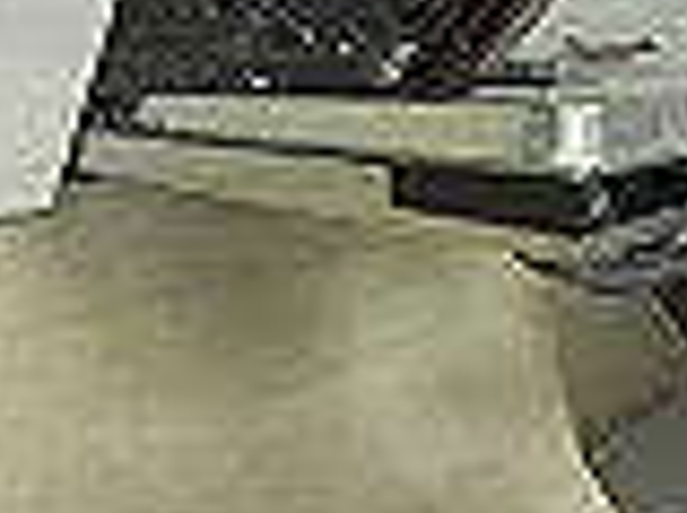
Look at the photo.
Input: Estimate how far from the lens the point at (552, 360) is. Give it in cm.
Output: 135.0
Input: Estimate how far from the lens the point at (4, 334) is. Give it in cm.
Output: 94.6
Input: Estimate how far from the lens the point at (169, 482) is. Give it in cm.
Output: 92.9
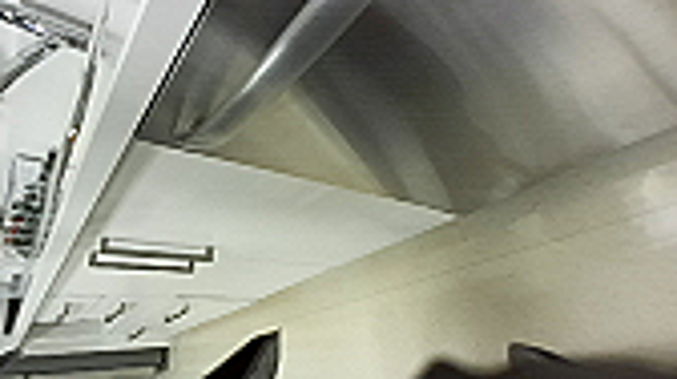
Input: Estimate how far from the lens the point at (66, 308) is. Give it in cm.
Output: 127.0
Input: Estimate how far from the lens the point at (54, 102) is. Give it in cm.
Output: 121.0
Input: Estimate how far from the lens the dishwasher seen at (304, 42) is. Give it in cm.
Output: 24.6
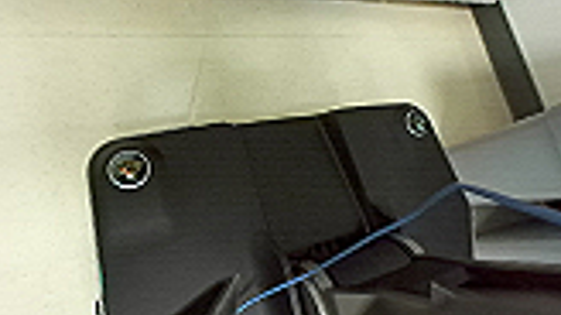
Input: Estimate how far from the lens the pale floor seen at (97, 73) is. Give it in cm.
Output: 72.5
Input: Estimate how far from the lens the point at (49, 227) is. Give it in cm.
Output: 62.1
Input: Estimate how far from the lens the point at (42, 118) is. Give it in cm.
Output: 66.5
